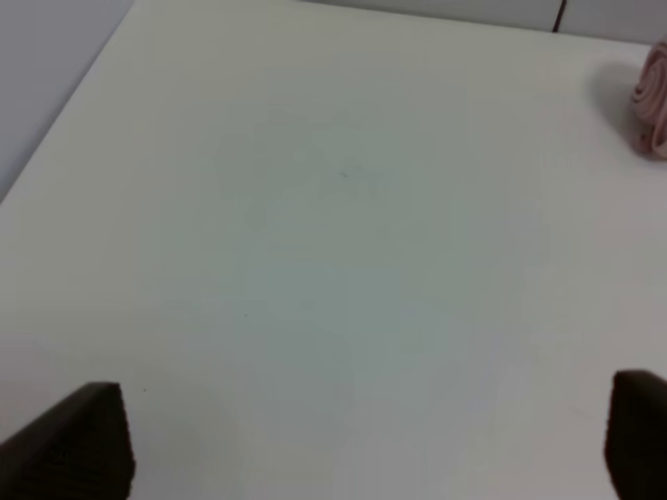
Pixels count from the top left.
Of the spot at pixel <123, 375> and the spot at pixel <15, 125>, which sits deeper in the scene?
Answer:
spot at pixel <15, 125>
What's the distance from my viewpoint to the spot at pixel <384, 471>? I need it in cm. Number only.
Answer:
33.5
How much more remote from the camera is the spot at pixel <19, 28> than the spot at pixel <238, 389>? I need it in cm. Number only.
Answer:
9.5
Along the viewing direction, how far away is the spot at pixel <107, 255>? I need it in cm. Number only.
Answer:
41.6
